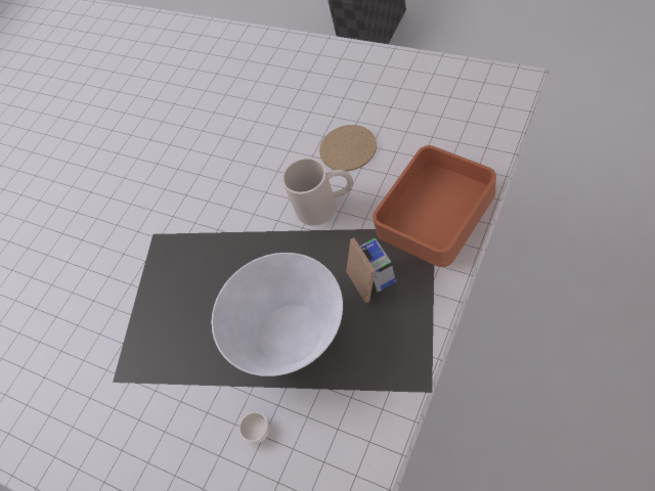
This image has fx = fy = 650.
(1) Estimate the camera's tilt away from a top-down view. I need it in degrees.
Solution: 33°
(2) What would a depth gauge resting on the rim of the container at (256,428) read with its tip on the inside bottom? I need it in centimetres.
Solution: 1.6 cm
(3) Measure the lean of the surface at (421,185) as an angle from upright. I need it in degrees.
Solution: 90°
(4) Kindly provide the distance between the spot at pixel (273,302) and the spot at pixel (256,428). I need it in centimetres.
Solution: 18.9 cm
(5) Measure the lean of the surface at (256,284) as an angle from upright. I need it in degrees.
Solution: 30°
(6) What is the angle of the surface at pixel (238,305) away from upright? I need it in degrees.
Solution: 30°
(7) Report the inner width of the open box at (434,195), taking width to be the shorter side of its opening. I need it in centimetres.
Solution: 12.4 cm
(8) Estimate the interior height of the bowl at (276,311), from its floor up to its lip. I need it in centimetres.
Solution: 7.9 cm
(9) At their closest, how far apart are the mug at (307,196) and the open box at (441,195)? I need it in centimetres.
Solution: 6.1 cm
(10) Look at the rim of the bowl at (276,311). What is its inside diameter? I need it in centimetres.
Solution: 18.4 cm
